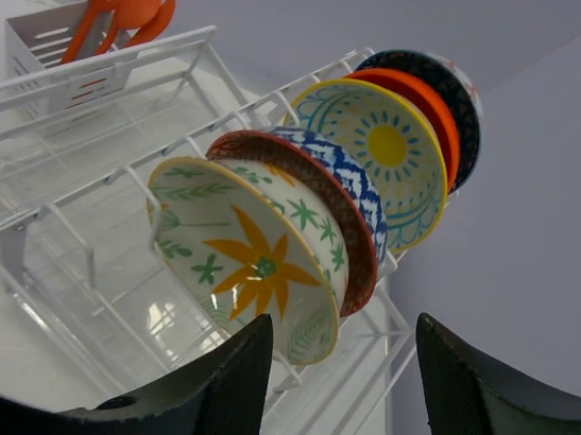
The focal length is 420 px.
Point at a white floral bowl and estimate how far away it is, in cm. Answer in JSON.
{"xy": [237, 254], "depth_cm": 25.0}
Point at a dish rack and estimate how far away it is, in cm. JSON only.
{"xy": [121, 329], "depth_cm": 41.4}
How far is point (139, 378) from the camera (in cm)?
41.4
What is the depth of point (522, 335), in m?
0.524
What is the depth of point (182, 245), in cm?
23.5
